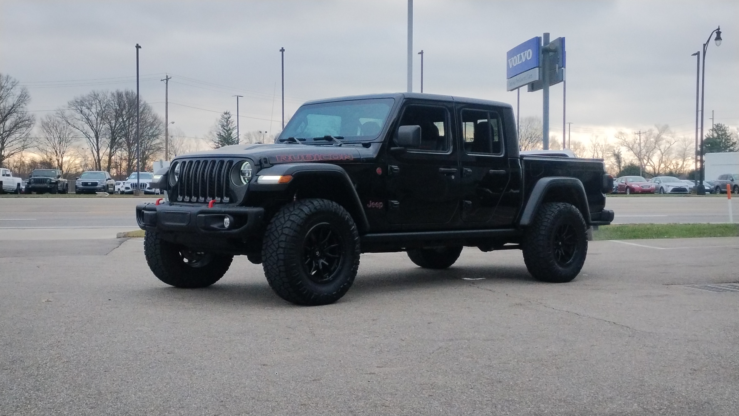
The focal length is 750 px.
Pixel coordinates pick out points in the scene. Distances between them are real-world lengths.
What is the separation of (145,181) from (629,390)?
51.3 m

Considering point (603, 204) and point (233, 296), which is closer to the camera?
point (233, 296)

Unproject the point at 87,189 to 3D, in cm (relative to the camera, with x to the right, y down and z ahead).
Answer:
(-1782, -118, 4756)

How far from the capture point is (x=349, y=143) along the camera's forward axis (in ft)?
23.8

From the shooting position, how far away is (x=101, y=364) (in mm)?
4438

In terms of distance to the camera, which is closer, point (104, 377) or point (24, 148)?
point (104, 377)

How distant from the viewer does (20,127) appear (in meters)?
71.6

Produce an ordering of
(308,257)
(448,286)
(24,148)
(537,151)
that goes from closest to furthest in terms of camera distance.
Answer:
(308,257)
(448,286)
(537,151)
(24,148)

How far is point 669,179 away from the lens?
2180 inches

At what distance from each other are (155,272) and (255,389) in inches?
151

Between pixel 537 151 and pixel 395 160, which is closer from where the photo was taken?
pixel 395 160

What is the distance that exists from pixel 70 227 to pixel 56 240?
4.36 meters

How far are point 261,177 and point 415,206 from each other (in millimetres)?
1782

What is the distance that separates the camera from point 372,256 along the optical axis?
1147cm

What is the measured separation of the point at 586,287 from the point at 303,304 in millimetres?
3340

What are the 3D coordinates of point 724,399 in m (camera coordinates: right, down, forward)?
(1.85, 0.99, 3.92)

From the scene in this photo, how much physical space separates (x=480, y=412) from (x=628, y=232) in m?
12.5

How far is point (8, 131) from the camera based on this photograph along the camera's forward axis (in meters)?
70.8

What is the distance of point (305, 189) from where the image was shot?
6.73 meters

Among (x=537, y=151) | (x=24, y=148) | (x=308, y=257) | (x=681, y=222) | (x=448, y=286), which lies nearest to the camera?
(x=308, y=257)

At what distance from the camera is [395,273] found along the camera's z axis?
9.34 metres

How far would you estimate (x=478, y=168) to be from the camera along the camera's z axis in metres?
7.91

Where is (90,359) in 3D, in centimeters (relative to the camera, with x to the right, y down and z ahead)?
(-168, 91, 454)
